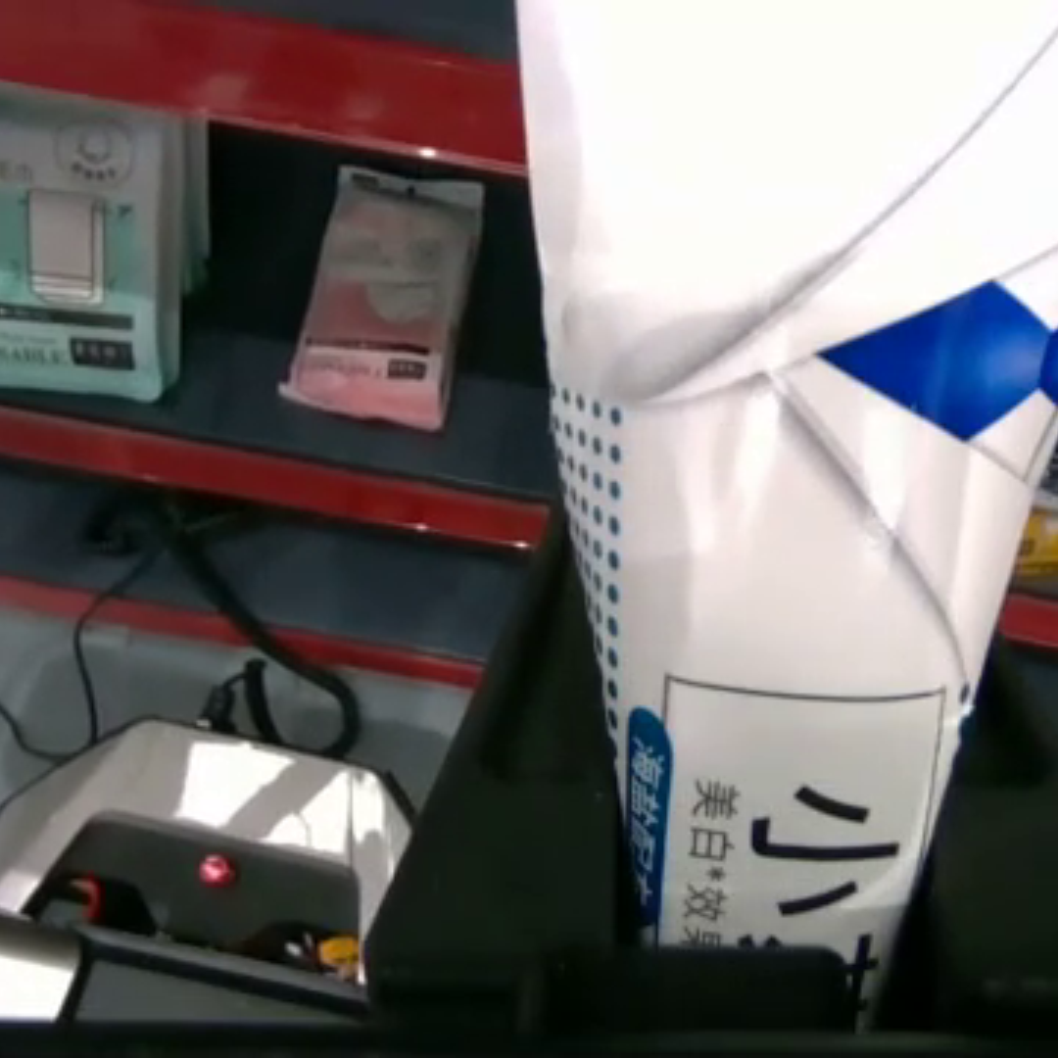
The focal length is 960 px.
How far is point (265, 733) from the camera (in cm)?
110.3
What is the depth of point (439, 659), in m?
1.122
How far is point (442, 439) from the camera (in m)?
0.740
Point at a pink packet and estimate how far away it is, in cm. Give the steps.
Location: (374, 357)
Opposite edges: (316, 280), (463, 309)
Apparent size = √((463 - 316)² + (309 - 280)²) = 150 px
Physical size ≈ 11.7 cm
Depth = focal length · physical size / apparent size = 960 · 11.7 / 150 = 74.9 cm
